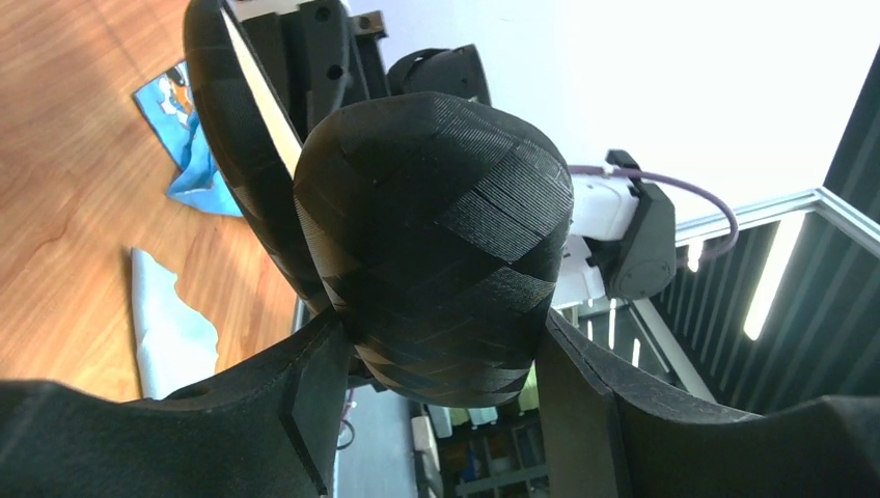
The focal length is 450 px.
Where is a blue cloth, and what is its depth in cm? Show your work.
Location: (196, 189)
Endpoints: (157, 78), (207, 211)
Size in pixels = √((207 − 157)² + (211 − 78)²) = 142 px
Physical size ≈ 11.8 cm
Distance from the camera = focal length × physical size ÷ size in pixels = 450 × 11.8 ÷ 142 = 37.4 cm
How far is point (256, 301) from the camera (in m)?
0.442
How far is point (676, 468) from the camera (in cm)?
5.3
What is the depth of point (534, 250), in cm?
9.8
